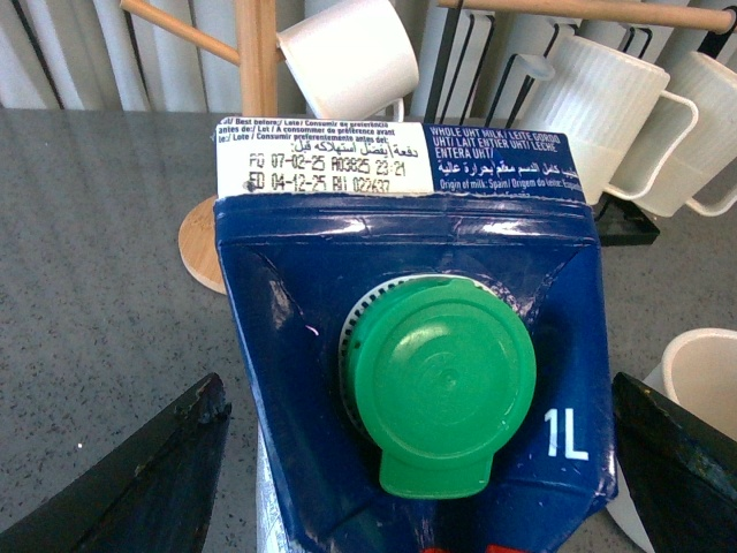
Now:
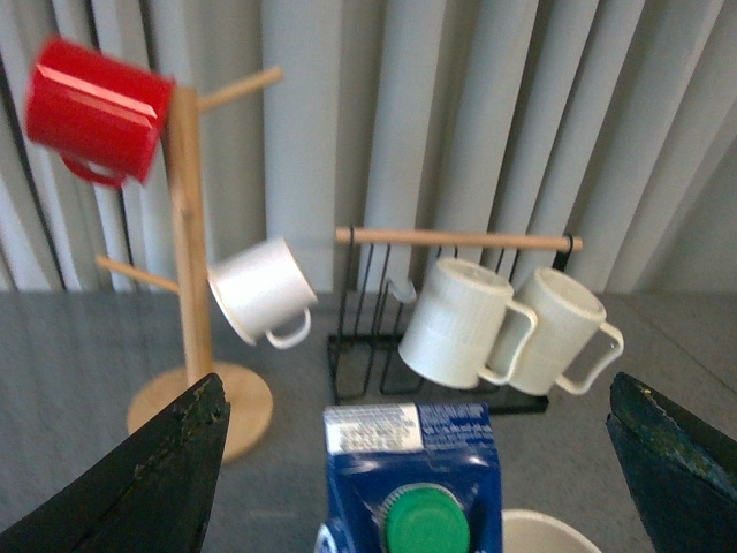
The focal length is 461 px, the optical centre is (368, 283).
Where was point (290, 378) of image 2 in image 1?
hidden
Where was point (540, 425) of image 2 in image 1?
[649, 257]
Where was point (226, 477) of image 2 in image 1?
hidden
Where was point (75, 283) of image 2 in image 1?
[75, 100]
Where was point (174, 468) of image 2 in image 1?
on the gripper
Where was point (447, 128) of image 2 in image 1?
out of view
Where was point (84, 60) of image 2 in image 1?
out of view
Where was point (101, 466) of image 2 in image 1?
on the gripper
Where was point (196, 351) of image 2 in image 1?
hidden
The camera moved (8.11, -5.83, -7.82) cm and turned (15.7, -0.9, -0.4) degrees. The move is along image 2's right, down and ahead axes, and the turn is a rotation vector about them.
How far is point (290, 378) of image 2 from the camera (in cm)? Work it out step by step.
Match in image 1: hidden, so can't triangulate
Depth by eye ≈ 50.1 cm
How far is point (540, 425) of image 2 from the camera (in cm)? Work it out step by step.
Match in image 1: (649, 257)
Lens distortion: small
Corrected for the turn = (649, 257) rotated by (-15.7, 0.9, 0.4) degrees = (665, 387)
Parallax in x = 665 - 540 = 125 px
Pixels from centre = 665 - 368 = 297 px
Depth = (focal length × move right - pixels from centre × move ahead) / parallax = (461 × 8.11 - 297 × (-7.82)) / 125 = (3738.71 - (-2322.54)) / 125 = 6061.25 / 125 = 48.5 cm
